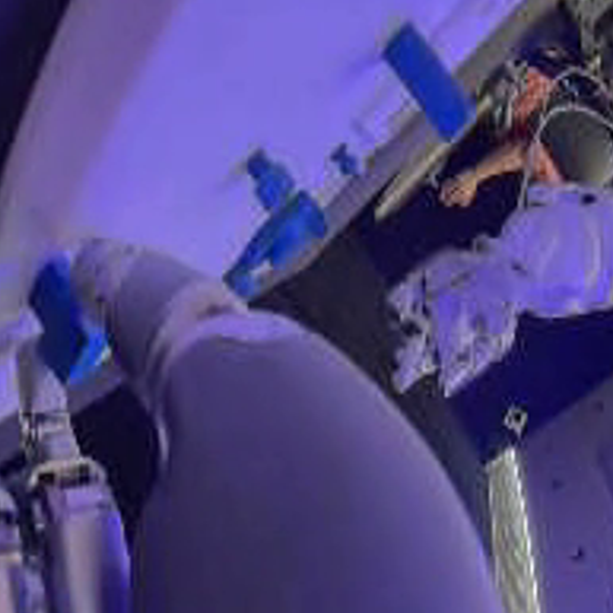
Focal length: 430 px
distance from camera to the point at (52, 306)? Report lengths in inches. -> 4.3
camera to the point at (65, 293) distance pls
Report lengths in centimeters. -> 10.6
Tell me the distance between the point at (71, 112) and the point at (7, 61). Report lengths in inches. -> 0.6
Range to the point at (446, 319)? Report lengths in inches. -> 16.6
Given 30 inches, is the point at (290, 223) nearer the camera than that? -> yes
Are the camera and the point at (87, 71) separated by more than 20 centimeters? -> no
